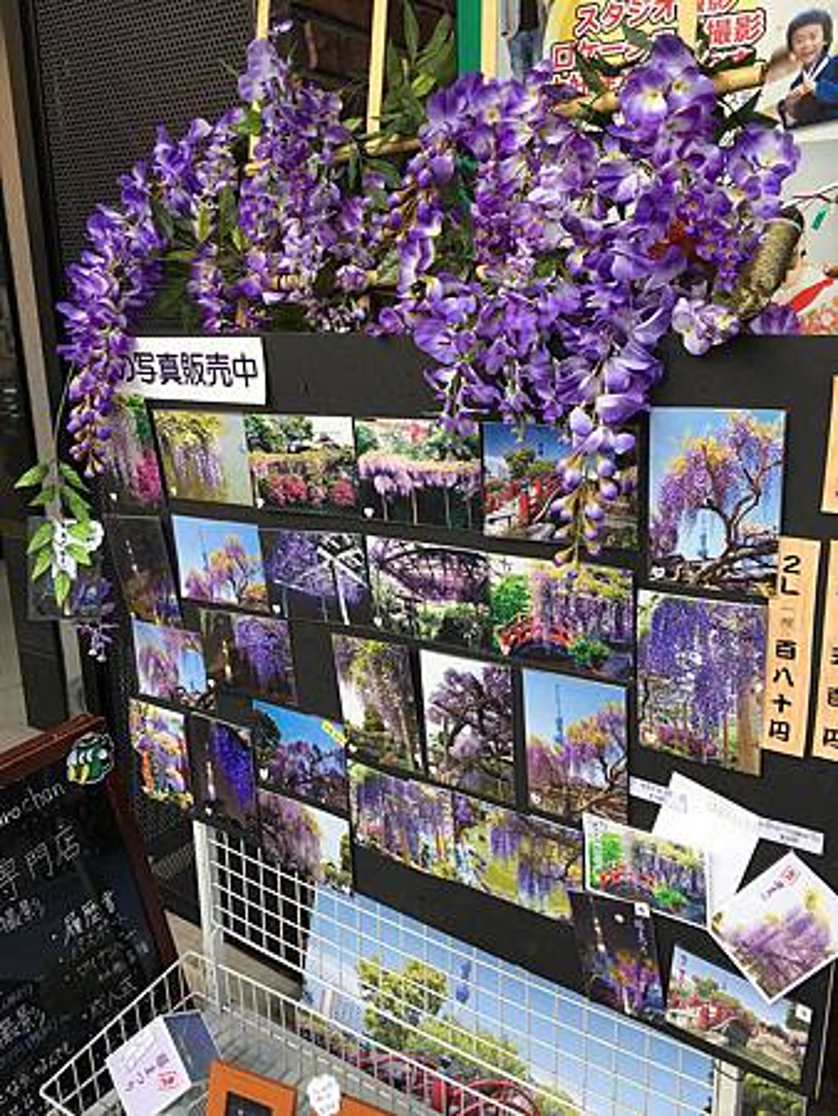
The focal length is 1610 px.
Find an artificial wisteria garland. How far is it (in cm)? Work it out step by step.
Location: (445, 251)
Endpoints: (73, 274), (764, 229)
Apparent size = √((764 - 73)² + (274 - 229)²) = 692 px
Actual size ≈ 68.7 cm
Depth = focal length · actual size / apparent size = 1610 · 68.7 / 692 = 159.8 cm
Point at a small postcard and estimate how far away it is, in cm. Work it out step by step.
Location: (715, 497)
Endpoints: (715, 407), (717, 589)
Apparent size = √((717 - 715)² + (589 - 407)²) = 182 px
Actual size ≈ 17.7 cm
Depth = focal length · actual size / apparent size = 1610 · 17.7 / 182 = 156.6 cm
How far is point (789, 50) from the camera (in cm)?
199.8
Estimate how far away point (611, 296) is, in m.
1.513
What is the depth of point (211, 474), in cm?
199.3
